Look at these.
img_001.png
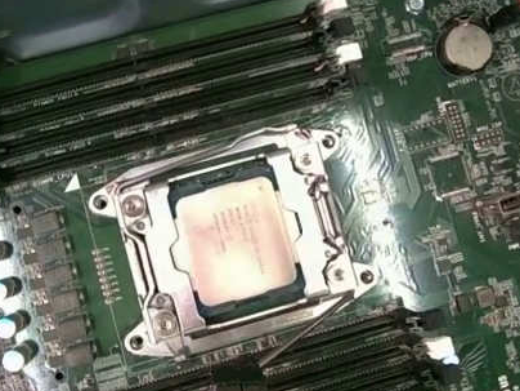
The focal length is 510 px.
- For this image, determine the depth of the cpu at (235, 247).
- roughly 19.5 centimeters
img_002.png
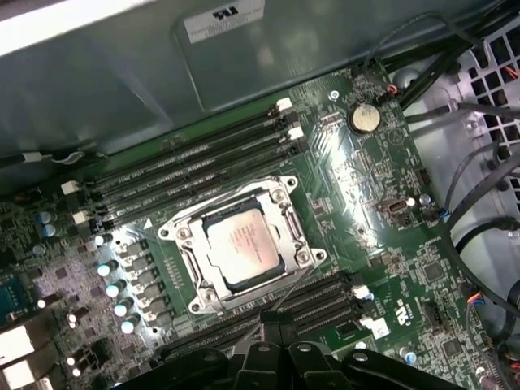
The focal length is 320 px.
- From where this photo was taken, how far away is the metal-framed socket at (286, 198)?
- roughly 22.3 centimeters
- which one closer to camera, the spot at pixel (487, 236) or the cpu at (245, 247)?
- the cpu at (245, 247)
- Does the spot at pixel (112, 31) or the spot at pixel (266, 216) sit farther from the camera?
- the spot at pixel (266, 216)
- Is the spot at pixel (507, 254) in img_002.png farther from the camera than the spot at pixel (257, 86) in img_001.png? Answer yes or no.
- yes
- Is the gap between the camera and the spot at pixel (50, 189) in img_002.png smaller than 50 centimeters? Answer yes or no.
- yes
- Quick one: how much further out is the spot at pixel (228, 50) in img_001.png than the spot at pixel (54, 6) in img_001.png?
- roughly 3.7 centimeters
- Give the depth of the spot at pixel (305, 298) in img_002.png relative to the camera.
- roughly 22.6 centimeters
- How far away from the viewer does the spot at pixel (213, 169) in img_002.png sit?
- roughly 22.3 centimeters
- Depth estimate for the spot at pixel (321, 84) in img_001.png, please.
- roughly 21.0 centimeters
